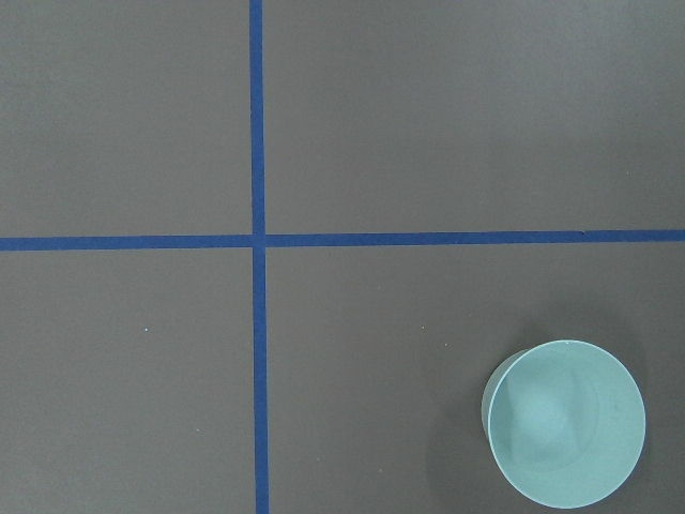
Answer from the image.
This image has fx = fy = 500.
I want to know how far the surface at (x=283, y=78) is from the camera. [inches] around 15.7 in
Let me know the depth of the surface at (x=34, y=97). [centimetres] around 38.2 cm
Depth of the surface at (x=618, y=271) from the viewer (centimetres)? around 41.7 cm
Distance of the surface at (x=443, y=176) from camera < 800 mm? yes
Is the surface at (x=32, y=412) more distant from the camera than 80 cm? no
